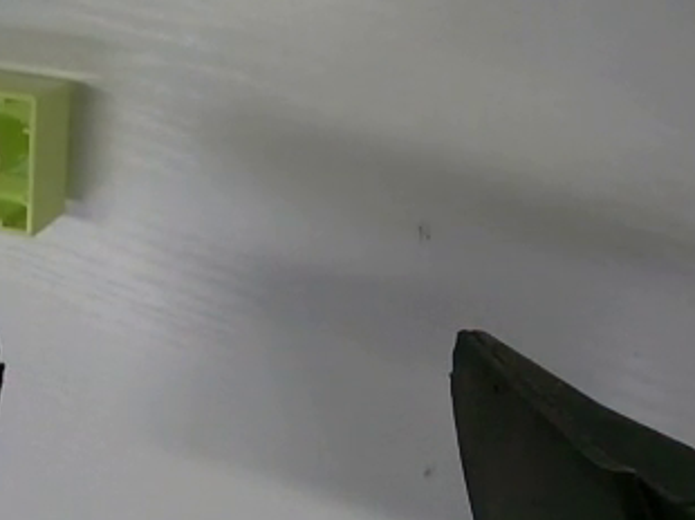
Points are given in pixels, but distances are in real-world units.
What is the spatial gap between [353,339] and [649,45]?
0.091 m

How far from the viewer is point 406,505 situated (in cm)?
22.5

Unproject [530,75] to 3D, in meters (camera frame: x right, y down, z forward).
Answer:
(0.038, -0.039, 0.188)

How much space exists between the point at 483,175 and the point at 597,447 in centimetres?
10.6

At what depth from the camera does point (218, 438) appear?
0.224 metres

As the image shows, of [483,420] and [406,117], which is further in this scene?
[406,117]

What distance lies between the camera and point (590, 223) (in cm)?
19.7

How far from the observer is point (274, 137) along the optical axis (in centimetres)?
19.7

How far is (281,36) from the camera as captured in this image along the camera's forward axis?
19.0 centimetres

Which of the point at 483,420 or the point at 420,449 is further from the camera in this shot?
the point at 420,449

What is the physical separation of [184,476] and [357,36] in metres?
0.121

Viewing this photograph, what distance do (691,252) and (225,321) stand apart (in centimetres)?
10.6

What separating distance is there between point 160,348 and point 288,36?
8.3 centimetres

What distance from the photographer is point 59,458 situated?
9.09 inches

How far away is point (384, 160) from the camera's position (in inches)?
7.74

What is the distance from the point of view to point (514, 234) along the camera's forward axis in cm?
20.0

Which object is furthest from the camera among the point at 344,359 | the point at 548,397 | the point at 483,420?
the point at 344,359

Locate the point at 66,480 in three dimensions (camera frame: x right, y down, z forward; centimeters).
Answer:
(-7.6, 6.0, 23.3)

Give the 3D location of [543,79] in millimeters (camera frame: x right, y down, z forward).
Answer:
(41, -38, 188)

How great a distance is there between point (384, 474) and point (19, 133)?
12.1cm

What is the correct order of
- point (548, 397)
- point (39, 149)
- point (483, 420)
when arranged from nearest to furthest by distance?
1. point (548, 397)
2. point (483, 420)
3. point (39, 149)

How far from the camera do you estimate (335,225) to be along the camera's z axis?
203 mm

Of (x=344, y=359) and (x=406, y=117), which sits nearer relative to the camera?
(x=406, y=117)
